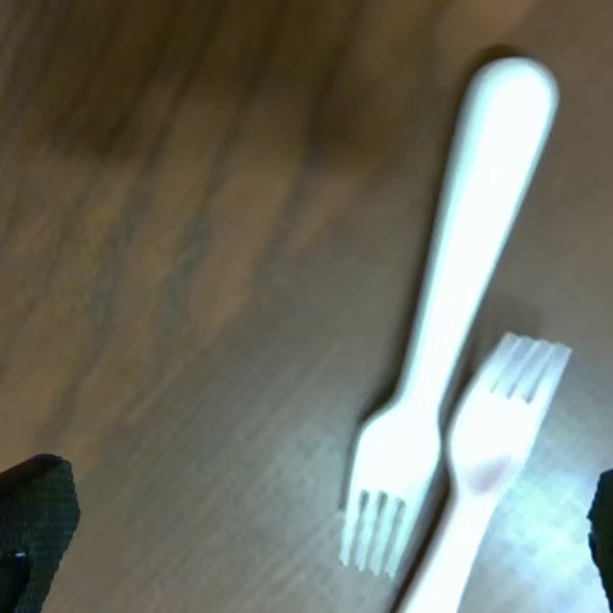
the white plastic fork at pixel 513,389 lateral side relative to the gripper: right
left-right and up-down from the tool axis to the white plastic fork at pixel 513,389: right 0.058m / down 0.026m
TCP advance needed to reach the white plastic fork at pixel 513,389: 0.077m
